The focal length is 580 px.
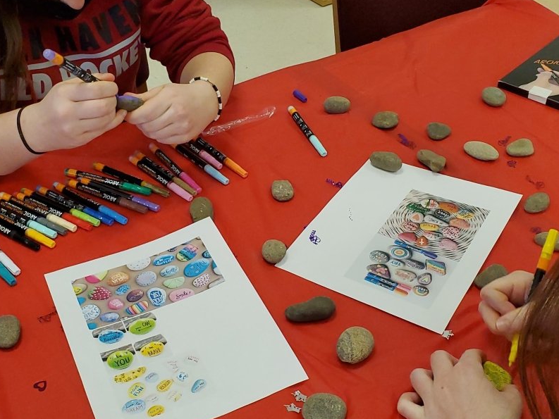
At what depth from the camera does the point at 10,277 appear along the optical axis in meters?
0.82

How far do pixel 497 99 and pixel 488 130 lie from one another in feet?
0.28

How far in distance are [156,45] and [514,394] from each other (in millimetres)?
926

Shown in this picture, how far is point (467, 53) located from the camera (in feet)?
4.13

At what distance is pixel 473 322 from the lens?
29.8 inches

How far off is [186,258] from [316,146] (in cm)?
32

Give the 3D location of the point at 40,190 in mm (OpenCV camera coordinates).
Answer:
(-387, -31, 949)

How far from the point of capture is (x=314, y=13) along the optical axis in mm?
2875

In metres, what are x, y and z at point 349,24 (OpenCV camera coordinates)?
(0.17, -0.44, 1.38)

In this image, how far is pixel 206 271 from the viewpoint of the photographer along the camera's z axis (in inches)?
32.7

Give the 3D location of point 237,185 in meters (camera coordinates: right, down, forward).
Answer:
(-0.07, -0.04, 0.97)

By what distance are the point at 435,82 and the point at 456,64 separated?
0.29 feet

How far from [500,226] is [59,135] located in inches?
26.7

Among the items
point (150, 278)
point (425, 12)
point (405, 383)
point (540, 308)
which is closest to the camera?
point (540, 308)

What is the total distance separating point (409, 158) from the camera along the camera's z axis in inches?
40.0

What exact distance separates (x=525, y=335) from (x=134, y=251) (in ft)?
1.79

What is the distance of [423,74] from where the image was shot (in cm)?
120

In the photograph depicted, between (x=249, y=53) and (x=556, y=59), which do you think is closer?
(x=556, y=59)

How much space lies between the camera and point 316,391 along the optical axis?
0.69 m

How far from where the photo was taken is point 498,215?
0.90 meters

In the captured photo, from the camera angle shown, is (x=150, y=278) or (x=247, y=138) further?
(x=247, y=138)

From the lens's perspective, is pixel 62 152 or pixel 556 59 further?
pixel 556 59

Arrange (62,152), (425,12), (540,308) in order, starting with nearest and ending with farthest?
(540,308), (62,152), (425,12)
